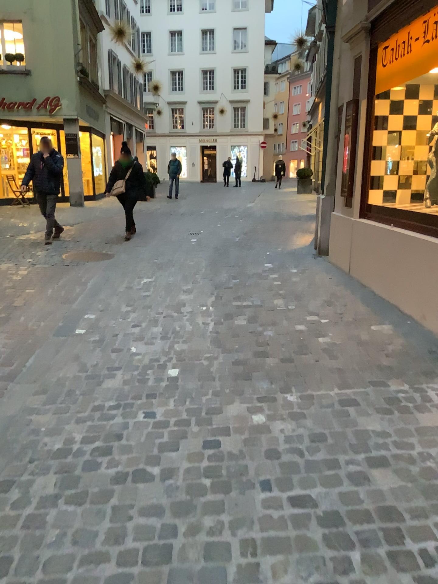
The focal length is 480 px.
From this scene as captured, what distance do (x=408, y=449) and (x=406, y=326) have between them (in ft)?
5.59

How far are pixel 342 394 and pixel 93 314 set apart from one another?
7.89ft

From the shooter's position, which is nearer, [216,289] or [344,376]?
[344,376]

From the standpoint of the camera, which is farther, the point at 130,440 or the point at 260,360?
the point at 260,360

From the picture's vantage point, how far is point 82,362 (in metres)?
3.21

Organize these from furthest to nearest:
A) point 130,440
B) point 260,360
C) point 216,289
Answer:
point 216,289, point 260,360, point 130,440

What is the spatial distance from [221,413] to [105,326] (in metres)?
1.74

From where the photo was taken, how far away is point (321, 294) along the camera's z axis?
4.60 meters

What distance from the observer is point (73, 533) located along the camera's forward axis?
1720 millimetres

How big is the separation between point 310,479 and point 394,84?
12.0ft

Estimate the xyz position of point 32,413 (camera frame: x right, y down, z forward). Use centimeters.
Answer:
(-99, 68, 257)

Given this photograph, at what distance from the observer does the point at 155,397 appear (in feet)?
8.91

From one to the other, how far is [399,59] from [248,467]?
12.4ft

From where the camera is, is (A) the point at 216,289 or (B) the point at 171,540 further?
(A) the point at 216,289

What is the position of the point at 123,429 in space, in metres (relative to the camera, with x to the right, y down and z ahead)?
(-0.47, 0.71, 2.39)

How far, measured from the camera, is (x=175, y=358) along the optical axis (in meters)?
3.26

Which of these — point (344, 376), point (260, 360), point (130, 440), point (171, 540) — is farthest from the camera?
point (260, 360)

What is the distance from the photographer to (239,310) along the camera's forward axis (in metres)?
4.25

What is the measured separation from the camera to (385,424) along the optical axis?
234cm

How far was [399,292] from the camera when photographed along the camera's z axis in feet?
13.2

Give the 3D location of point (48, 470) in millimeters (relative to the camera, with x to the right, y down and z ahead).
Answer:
(-737, 799, 2090)

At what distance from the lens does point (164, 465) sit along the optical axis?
82.0 inches

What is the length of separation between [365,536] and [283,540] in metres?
0.28
